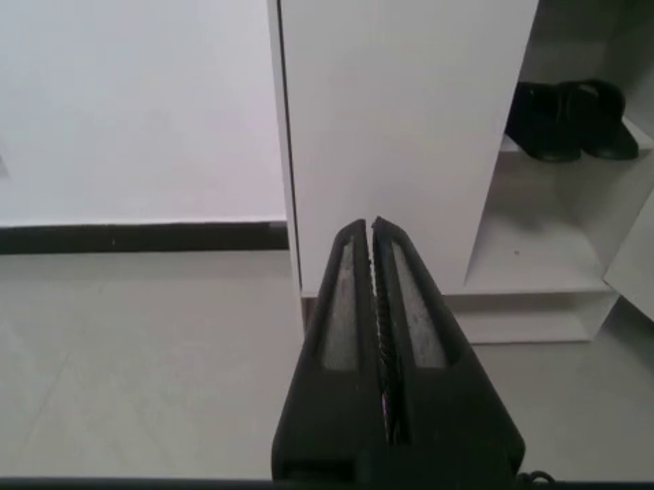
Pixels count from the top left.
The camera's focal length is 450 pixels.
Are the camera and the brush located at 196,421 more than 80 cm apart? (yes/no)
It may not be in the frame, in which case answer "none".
none
Report the depth difference of the floor tiles located at 104,369 with respect to the spot at 464,137. Use cm. Number only. It may not be in the frame, in which case answer "none".
19
What is the depth value of the spot at 294,228? Use cm. Number only.
49
